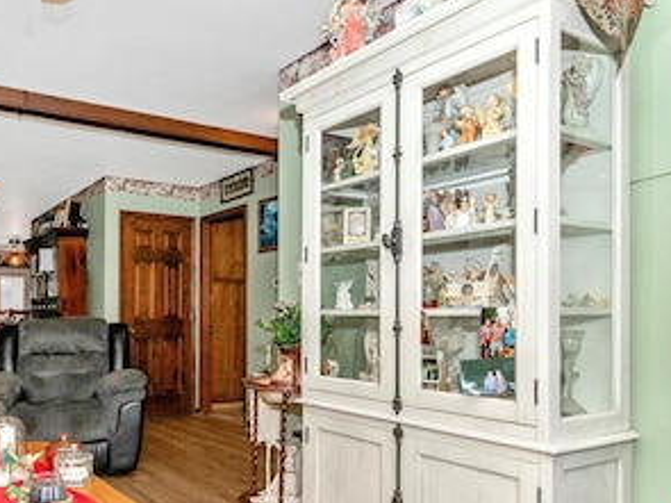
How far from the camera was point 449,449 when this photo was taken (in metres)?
2.05

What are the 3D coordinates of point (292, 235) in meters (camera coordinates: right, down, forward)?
(-0.31, -0.09, 3.70)

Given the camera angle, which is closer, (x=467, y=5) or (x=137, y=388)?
(x=467, y=5)

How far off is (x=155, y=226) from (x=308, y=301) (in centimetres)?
399

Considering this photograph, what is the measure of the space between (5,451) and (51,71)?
2.52 metres

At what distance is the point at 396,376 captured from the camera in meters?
2.23

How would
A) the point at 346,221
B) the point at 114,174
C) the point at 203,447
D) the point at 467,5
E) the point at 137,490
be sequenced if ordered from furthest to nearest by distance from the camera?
the point at 114,174
the point at 203,447
the point at 137,490
the point at 346,221
the point at 467,5

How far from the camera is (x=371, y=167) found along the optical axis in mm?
2509

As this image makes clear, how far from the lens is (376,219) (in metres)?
2.50

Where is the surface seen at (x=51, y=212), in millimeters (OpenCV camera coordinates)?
(-4107, -571, 7750)

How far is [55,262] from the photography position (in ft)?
20.6

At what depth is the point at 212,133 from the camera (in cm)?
479

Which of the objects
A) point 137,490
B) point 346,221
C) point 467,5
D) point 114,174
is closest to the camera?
point 467,5

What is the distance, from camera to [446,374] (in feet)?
7.21

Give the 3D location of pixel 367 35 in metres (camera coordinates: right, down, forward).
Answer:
(0.08, -0.87, 2.59)

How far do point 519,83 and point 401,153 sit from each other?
45 centimetres

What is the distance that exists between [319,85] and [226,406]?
15.4 ft

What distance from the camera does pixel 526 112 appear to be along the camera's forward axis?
1993mm

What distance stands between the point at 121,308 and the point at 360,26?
4254 mm

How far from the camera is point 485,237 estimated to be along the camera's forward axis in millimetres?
2221

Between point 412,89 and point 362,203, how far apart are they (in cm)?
51

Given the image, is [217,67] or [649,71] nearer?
[649,71]

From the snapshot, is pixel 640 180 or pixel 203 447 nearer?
pixel 640 180
